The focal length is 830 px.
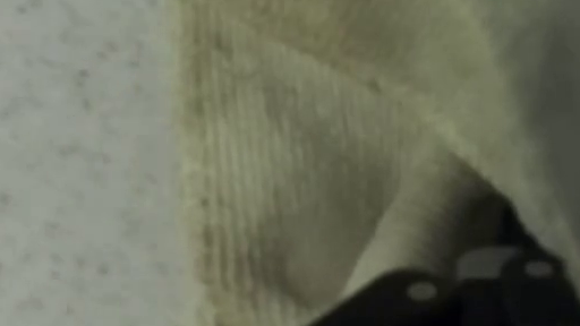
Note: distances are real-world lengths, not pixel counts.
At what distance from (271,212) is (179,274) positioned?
0.027 m

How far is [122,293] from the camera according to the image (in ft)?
0.596

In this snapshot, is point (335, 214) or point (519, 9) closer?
point (519, 9)

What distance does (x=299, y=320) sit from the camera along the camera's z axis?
17.0cm

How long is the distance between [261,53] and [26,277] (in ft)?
0.224

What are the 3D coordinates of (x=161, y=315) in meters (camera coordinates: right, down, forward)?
(-0.026, 0.032, 0.183)

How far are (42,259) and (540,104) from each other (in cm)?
10.9

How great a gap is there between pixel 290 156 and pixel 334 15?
29 mm

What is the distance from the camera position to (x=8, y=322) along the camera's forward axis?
0.184 meters

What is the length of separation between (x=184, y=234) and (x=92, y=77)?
0.037 m

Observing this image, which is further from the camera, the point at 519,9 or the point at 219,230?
the point at 219,230

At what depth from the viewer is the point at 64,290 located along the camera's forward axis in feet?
0.597

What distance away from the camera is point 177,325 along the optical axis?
0.183 meters

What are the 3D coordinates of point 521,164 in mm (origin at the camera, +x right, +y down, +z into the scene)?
(35, 0, 122)

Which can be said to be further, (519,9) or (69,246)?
(69,246)

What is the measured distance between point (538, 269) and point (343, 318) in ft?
0.104

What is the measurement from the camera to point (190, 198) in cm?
17.1

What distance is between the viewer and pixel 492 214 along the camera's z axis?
0.145m

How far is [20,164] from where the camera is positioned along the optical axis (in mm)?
175

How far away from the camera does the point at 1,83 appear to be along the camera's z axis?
0.559 feet

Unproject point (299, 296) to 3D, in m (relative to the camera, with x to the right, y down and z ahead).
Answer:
(0.002, 0.027, 0.170)
